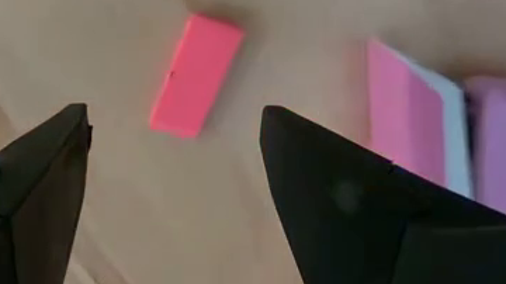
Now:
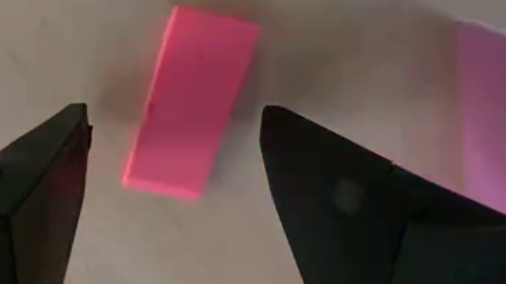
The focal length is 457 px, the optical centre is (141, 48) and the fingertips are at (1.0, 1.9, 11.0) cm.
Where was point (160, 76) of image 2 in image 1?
[179, 58]
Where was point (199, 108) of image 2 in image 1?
[202, 77]
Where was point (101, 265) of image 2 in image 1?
[123, 180]
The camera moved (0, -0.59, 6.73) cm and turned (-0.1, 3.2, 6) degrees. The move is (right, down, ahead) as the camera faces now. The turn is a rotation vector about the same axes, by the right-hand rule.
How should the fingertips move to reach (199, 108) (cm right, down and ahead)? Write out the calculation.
Match in image 1: (202, 77)
Lens distortion: small
Without the rotation = (202, 77) rotated by (0.1, -3.2, -6) degrees = (179, 71)
Shift in y = 71 - 108 = -37 px
Pixels from centre = 71 - 48 = 23 px
Depth = (focal length × move down - pixels from centre × move ahead) / shift = (457 × (-0.59) - 23 × 6.73) / (-37) = (-269.63 - 154.79) / (-37) = -424.42 / (-37) = 11.5 cm
Right of the camera = (x - centre x) × depth / focal length = (199 - 141) × 11.5 / 457 = 1.5 cm
Down from the camera = (y - centre y) × depth / focal length = (108 - 48) × 11.5 / 457 = 1.5 cm
From the fingertips = (right, down, depth) - fingertips = (1.5, 1.5, 11.5) - (1.0, 1.9, 11.0) = (0.5, -0.4, 0.5) cm
Between the fingers? maybe
